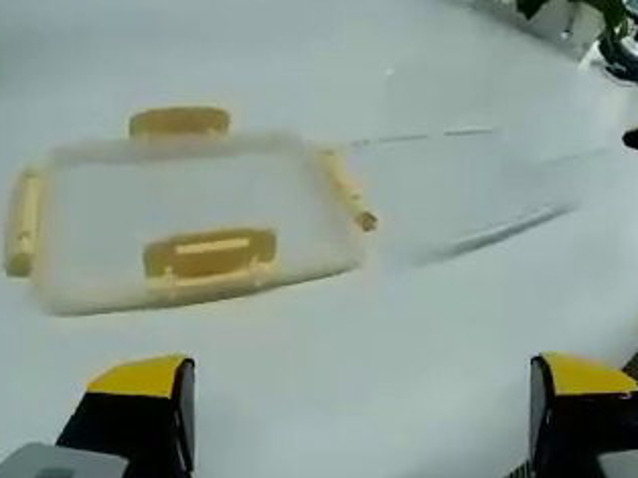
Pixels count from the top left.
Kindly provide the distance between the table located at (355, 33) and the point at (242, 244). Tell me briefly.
Estimated: 0.375 m.
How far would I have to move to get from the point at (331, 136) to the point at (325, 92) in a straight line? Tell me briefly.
Best guess: 0.063 m.
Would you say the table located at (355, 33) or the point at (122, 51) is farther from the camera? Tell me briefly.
The table located at (355, 33), by depth.
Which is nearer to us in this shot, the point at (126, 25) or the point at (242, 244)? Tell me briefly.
The point at (242, 244) is nearer.
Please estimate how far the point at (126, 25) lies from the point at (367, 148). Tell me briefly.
My estimate is 0.275 m.
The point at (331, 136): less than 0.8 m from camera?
yep
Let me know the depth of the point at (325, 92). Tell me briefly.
0.347 m, roughly.
